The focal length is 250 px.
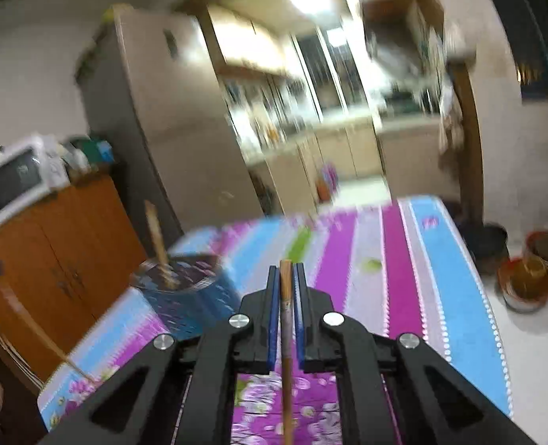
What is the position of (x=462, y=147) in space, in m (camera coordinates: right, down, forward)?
(1.007, -0.401, 0.976)

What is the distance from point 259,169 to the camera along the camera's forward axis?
69.54 inches

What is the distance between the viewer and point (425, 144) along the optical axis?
1226 mm

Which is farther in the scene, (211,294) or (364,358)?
(211,294)

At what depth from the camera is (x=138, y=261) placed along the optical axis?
3.268 feet

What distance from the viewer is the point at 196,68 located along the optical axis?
1018 millimetres

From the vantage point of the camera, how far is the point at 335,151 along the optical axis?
113.99 inches

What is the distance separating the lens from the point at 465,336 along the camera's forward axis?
0.184 metres

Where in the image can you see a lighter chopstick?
(286, 369)

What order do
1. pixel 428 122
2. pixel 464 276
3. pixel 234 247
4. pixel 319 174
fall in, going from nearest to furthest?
1. pixel 464 276
2. pixel 234 247
3. pixel 428 122
4. pixel 319 174

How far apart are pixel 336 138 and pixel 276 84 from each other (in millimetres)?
1246

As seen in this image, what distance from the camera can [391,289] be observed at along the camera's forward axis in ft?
0.989

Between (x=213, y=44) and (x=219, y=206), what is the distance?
1471 millimetres

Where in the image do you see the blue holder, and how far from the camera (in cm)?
[190, 297], 20.2 cm

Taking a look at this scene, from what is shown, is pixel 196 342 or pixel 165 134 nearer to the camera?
pixel 196 342

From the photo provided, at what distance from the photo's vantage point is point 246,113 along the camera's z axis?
2.549m

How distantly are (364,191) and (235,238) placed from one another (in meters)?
2.298

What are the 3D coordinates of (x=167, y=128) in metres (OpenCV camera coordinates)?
(-0.448, -0.385, 0.896)

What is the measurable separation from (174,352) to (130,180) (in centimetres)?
112.7
